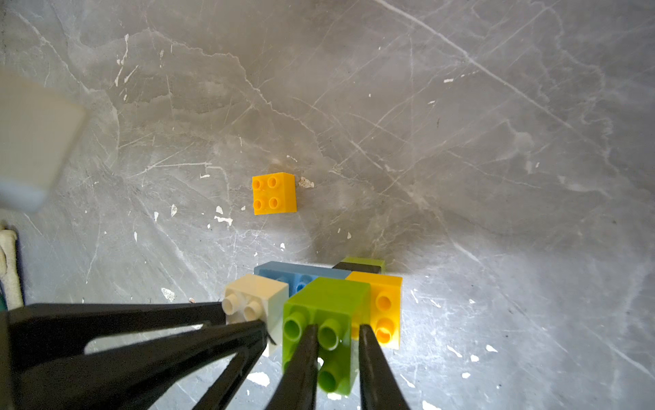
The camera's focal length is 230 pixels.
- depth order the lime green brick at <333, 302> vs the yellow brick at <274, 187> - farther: The yellow brick
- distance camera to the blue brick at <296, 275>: 0.133m
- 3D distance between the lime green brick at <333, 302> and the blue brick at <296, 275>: 0.046m
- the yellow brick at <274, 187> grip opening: 0.033m
